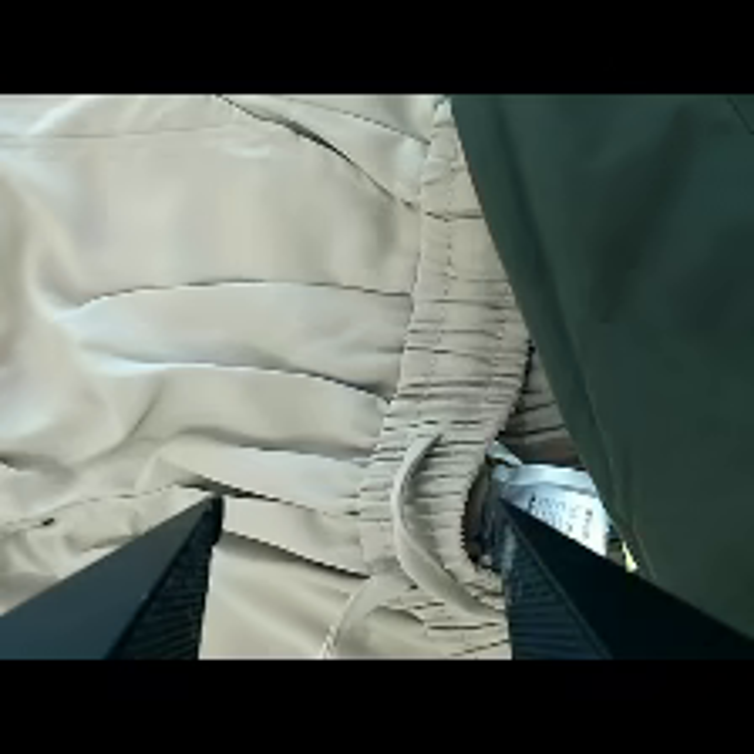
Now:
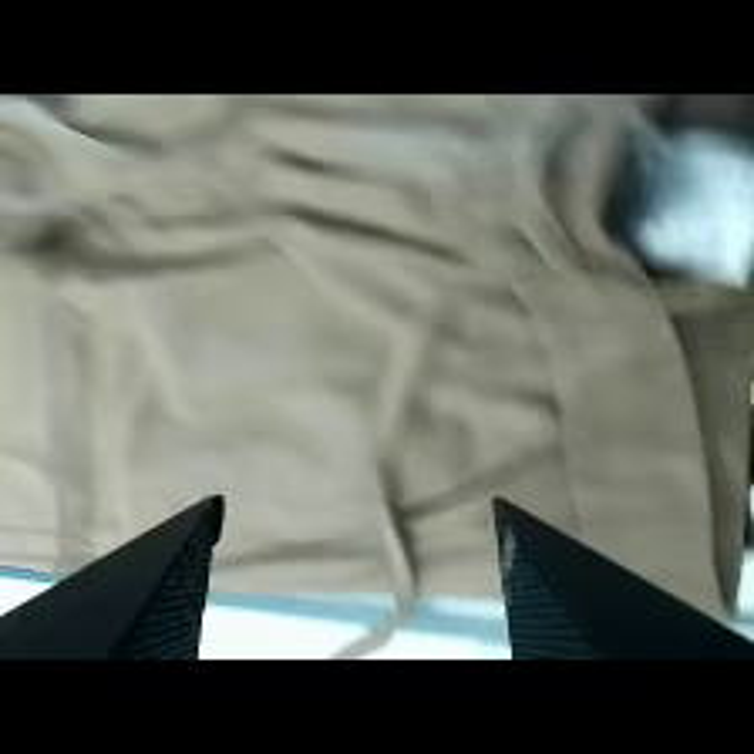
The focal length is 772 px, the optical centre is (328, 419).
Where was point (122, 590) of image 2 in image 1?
on the gripper
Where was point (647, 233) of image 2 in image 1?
hidden
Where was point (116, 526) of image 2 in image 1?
out of view
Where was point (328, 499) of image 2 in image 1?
out of view
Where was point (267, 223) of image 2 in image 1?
hidden
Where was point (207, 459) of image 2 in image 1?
out of view
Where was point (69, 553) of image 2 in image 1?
out of view
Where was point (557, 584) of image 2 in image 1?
on the gripper
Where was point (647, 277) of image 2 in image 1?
hidden
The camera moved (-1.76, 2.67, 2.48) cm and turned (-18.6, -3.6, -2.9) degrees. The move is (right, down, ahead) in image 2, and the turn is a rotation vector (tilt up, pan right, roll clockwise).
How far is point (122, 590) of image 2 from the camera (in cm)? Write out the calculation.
Match in image 1: it moves with the camera, so can't triangulate
Depth by eye ≈ 12.0 cm
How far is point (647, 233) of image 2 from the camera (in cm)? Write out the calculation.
Match in image 1: hidden, so can't triangulate
Depth by eye ≈ 28.8 cm
